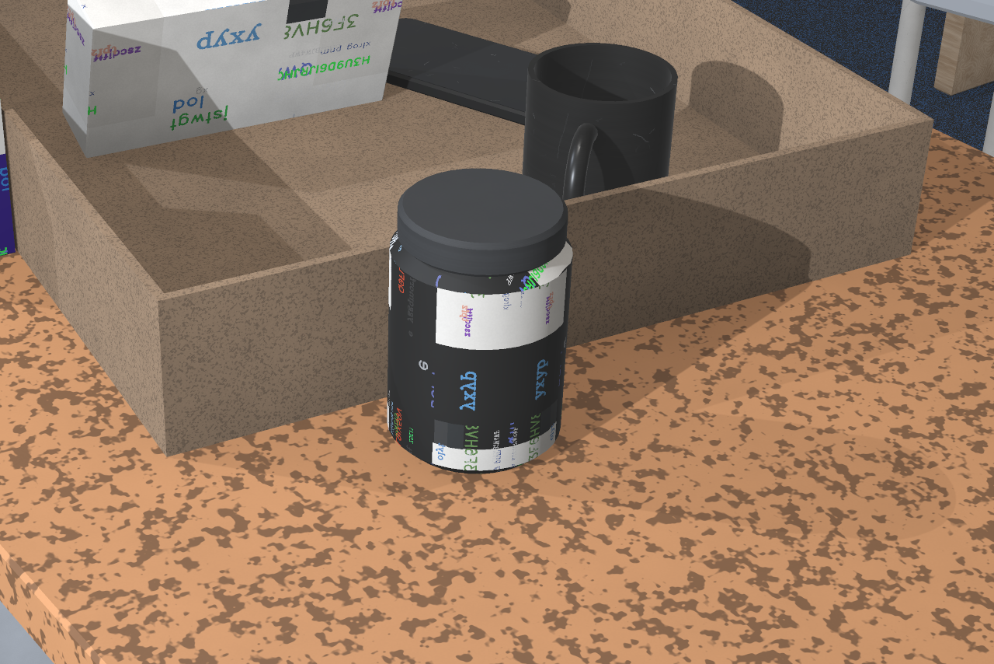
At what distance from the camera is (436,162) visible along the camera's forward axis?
3.422 feet

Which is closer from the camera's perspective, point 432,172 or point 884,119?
point 884,119

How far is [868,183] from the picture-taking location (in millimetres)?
942

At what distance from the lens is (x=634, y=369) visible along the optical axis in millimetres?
879

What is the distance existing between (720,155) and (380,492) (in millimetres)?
362

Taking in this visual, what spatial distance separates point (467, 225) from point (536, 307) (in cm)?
4.2

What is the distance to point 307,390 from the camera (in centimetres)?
82.7

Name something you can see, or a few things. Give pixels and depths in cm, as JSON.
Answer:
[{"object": "mug", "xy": [597, 130], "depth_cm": 92.7}]

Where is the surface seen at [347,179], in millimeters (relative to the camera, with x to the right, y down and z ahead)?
(-79, -80, 1021)

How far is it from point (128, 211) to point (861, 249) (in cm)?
36.8

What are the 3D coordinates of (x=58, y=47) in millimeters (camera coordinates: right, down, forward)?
(-261, -169, 1154)

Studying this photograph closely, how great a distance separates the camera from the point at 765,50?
1043 mm

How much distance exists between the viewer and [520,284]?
0.76m

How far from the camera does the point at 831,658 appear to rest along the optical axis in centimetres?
71.4

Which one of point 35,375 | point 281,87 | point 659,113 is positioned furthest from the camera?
point 281,87

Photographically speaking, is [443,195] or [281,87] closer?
[443,195]

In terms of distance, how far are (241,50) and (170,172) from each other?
0.245ft

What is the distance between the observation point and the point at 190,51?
100.9 cm
